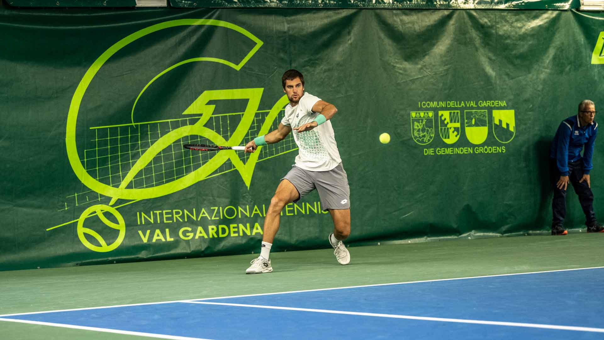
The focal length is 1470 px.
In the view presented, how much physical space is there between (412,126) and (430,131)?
0.83 ft

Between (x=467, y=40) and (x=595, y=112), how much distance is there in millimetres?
2037

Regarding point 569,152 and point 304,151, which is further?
point 569,152

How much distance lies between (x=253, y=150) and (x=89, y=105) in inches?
131

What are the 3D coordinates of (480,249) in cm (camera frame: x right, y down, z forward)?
(181, 80, 1488)

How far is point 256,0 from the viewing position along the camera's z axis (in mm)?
15930

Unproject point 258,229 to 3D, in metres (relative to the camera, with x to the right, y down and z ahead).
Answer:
(-0.47, 0.65, 15.91)

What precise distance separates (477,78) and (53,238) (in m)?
5.58

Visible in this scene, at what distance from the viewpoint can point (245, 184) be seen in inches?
623

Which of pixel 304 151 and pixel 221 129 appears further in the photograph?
pixel 221 129

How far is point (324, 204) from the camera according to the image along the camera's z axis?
1238 centimetres

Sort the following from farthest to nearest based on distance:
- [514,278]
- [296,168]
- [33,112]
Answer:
1. [33,112]
2. [296,168]
3. [514,278]

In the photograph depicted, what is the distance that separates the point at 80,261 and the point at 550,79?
252 inches

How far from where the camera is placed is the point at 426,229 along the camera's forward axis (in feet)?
55.8

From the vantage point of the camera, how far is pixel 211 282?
1089 cm

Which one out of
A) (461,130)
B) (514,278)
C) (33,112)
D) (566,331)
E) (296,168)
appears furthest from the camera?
(461,130)

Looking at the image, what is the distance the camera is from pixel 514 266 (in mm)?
11484

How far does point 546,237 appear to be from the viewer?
17.1 meters

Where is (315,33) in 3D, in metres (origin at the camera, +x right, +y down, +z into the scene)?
(0.15, -1.52, 16.34)

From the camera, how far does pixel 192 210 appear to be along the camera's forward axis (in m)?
15.5

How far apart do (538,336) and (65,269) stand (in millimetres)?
9283

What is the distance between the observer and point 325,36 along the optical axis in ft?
53.8

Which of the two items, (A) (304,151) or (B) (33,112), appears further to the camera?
(B) (33,112)
